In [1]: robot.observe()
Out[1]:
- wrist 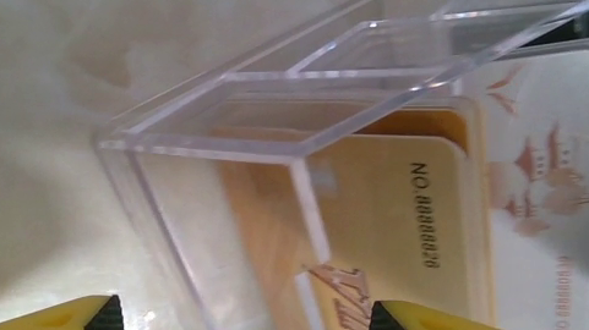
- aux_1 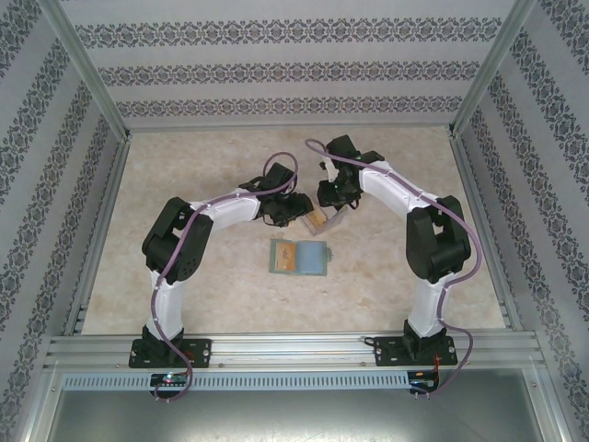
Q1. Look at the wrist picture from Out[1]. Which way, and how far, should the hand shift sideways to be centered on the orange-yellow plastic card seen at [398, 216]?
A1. It's 2.9 cm to the right.

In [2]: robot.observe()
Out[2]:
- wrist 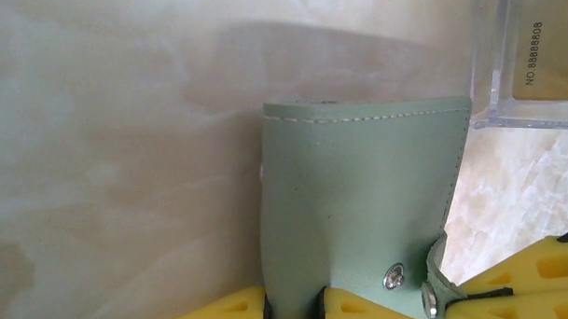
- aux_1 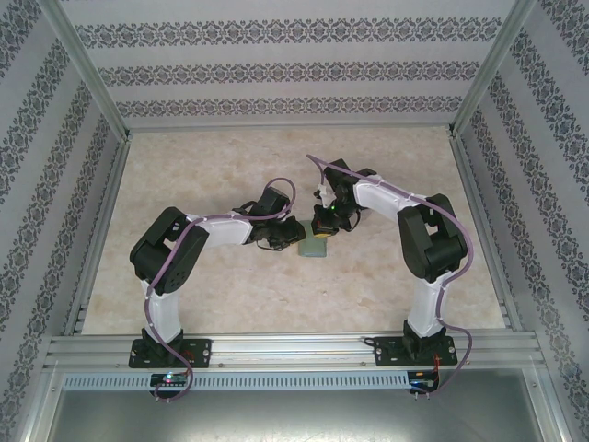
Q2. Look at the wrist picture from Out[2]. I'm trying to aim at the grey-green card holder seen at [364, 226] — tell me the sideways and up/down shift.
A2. Shift 1.7 cm to the right and 2.1 cm up.

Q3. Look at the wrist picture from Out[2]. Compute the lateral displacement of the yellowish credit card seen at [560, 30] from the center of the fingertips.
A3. 10.3 cm to the right to line up with the yellowish credit card seen at [560, 30].

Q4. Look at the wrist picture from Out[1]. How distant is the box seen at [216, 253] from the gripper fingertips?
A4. I estimate 3.6 cm.

